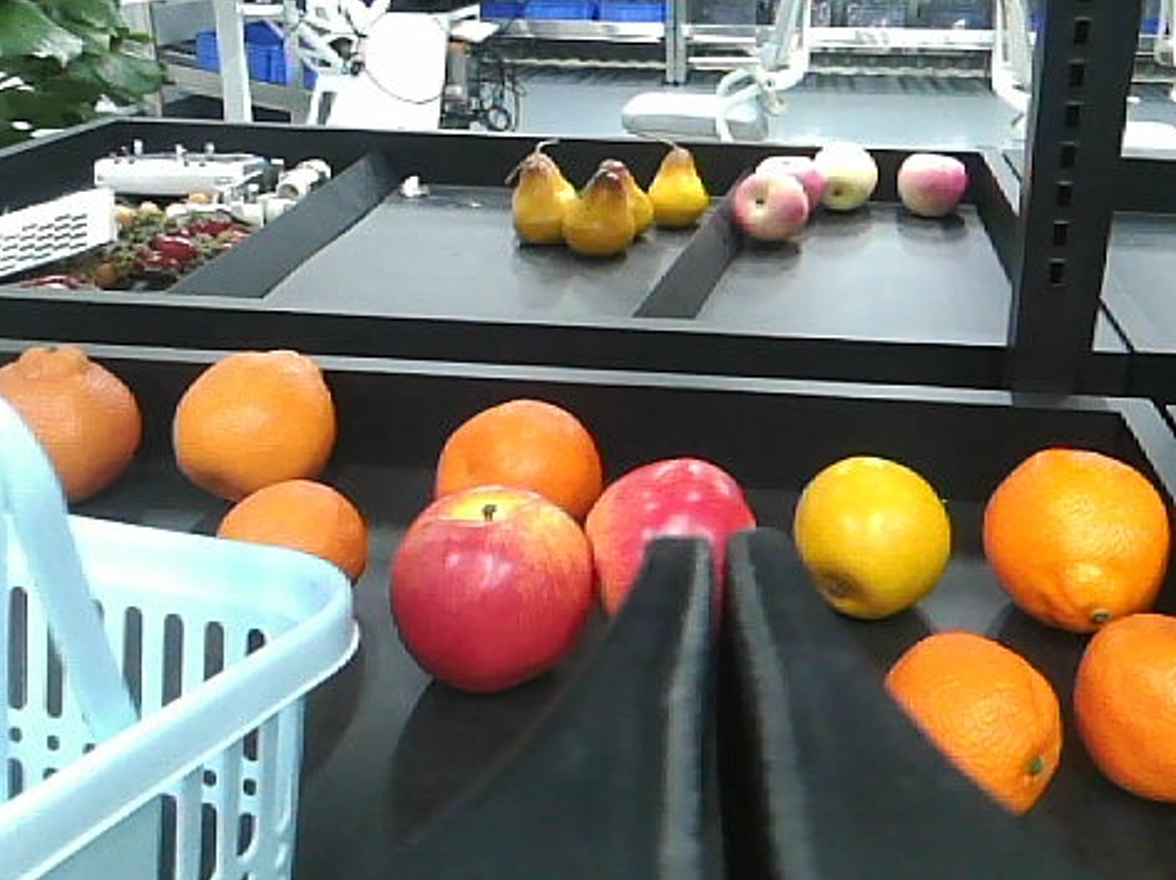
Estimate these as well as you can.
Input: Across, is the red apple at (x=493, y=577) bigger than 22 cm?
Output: No.
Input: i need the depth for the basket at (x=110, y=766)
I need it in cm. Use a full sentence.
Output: From the viewpoint of this photo, the basket at (x=110, y=766) is 29.0 cm away.
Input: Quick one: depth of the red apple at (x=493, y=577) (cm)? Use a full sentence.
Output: Relative to the camera, the red apple at (x=493, y=577) sits at a depth of 55.8 cm.
